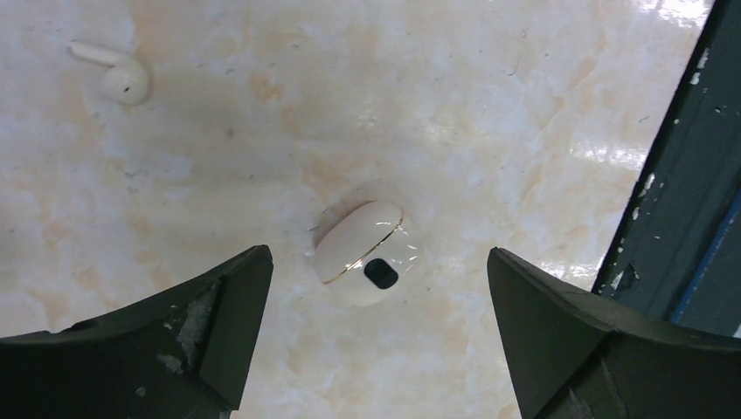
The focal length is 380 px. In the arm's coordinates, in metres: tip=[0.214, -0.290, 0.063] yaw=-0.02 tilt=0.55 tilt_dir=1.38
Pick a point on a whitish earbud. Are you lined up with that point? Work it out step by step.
Whitish earbud: pixel (124, 78)
Spot straight below the gripper: (366, 215)
Gap right in the image ~ -0.097 m
Gap up in the image ~ 0.067 m
Image right, in the arm's axes = (cos(yaw), sin(yaw)) = (cos(-0.02), sin(-0.02)) = (1.000, -0.020)
Image up, in the arm's axes = (-sin(yaw), cos(yaw)) = (0.020, 1.000)
Move = gap right * image right + gap up * image up = -0.097 * (1.000, -0.020) + 0.067 * (0.020, 1.000) = (-0.096, 0.069) m
Target = tip + move = (0.214, -0.290) + (-0.096, 0.069) = (0.118, -0.221) m
Distance to move = sqrt((-0.096)**2 + 0.069**2) = 0.118 m
Lined up (within 0.02 m)? 0.118 >= 0.02, so no
